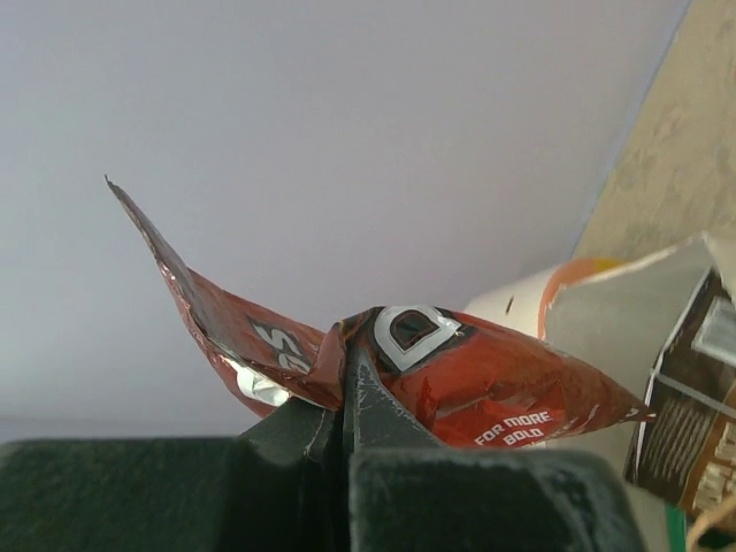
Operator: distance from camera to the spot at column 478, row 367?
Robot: 15 cm
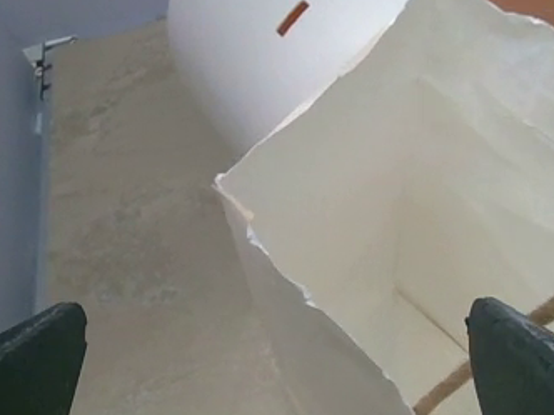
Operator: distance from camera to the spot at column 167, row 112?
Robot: 65 cm
